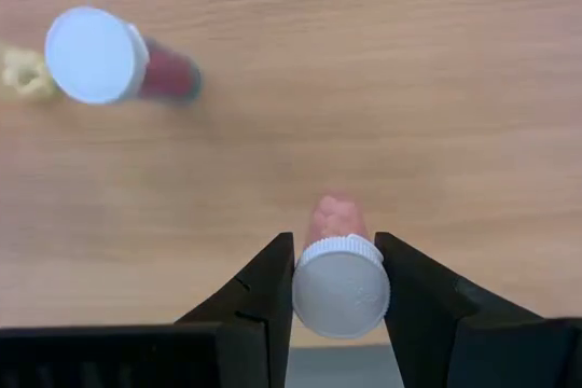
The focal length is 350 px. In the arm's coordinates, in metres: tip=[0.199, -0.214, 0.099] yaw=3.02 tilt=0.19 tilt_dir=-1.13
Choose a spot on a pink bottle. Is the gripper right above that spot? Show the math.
Pink bottle: pixel (338, 282)
Spot straight below the gripper: (345, 254)
Error right in the picture ~ -0.002 m
Error up in the picture ~ -0.001 m
Picture right, in the arm's axes = (cos(yaw), sin(yaw)) = (cos(3.02), sin(3.02)) = (-0.993, 0.121)
Picture up, in the arm's axes = (-sin(yaw), cos(yaw)) = (-0.121, -0.993)
Move = error right * picture right + error up * picture up = -0.002 * (-0.993, 0.121) + (-0.001) * (-0.121, -0.993) = (0.002, 0.001) m
New position = tip + move = (0.199, -0.214) + (0.002, 0.001) = (0.201, -0.213) m
Distance to move = sqrt(0.002**2 + 0.001**2) = 0.002 m
Lined up (within 0.02 m)? 0.002 < 0.02, so yes
